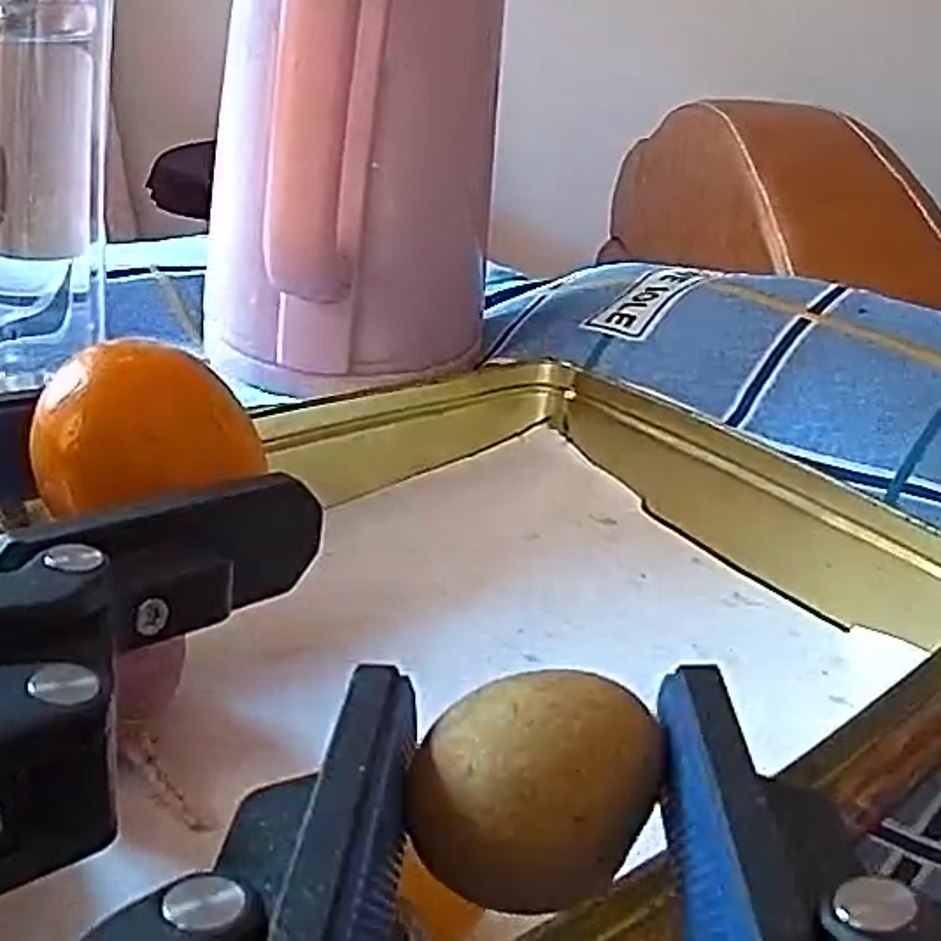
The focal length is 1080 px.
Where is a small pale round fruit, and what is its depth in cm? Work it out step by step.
Pixel: (537, 784)
Opposite edges: (429, 732), (633, 841)
Span in the image = sqrt((633 - 429)^2 + (841 - 732)^2) = 231 px
Physical span ≈ 2.4 cm
Depth = focal length * physical span / span in the image = 1080 * 2.4 / 231 = 11.2 cm
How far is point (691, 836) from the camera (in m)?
0.09
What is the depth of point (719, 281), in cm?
50.7
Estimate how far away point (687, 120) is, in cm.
166.7
